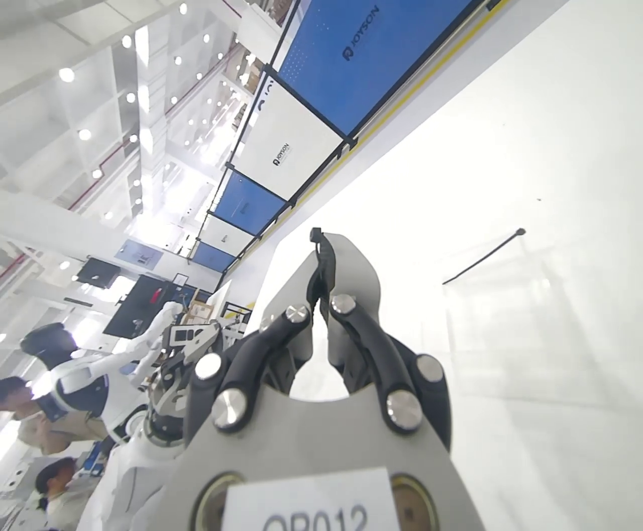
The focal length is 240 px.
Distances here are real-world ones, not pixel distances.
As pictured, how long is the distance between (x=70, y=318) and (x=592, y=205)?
7779mm

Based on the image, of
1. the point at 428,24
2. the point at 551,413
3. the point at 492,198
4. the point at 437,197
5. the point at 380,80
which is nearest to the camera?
the point at 551,413

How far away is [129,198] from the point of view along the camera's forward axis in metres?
5.877

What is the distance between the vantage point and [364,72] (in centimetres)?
196.8

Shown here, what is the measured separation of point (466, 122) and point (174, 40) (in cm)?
834.7

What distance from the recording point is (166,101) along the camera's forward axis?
580.4 cm

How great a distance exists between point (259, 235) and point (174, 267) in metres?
2.554

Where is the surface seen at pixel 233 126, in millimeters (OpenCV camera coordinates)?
(-2460, -3415, 6066)

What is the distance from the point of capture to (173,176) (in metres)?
5.958

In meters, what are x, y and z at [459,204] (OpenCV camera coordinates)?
(0.174, -0.063, 0.294)

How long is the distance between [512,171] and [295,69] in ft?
7.925

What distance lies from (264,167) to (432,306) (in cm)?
314.3

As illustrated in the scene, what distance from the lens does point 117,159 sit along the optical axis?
18.656 feet

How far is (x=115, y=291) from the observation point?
17.107 feet

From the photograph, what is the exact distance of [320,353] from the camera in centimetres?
39.0

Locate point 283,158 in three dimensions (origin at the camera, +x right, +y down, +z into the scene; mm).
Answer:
(-525, -1193, 2852)

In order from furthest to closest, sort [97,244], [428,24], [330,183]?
[97,244]
[330,183]
[428,24]

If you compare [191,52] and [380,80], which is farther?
[191,52]

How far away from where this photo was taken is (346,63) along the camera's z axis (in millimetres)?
1939

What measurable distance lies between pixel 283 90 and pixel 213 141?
507.6cm

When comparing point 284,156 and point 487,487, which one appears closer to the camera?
point 487,487

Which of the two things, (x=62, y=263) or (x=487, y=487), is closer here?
(x=487, y=487)

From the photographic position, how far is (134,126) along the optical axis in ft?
18.656
